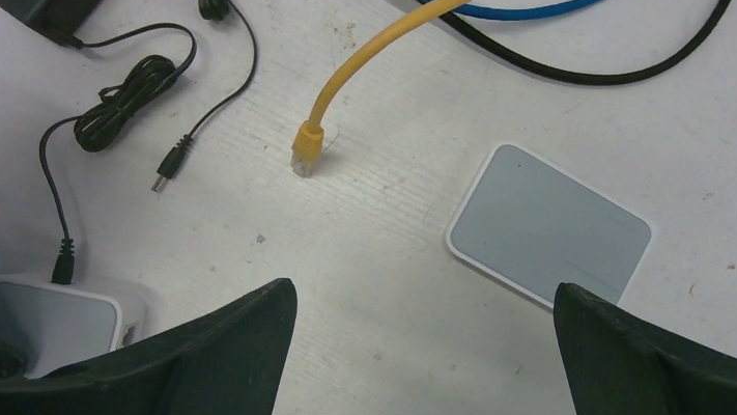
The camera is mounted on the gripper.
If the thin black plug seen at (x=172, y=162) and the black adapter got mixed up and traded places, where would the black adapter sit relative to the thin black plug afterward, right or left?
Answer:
right
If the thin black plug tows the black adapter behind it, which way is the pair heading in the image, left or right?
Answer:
right
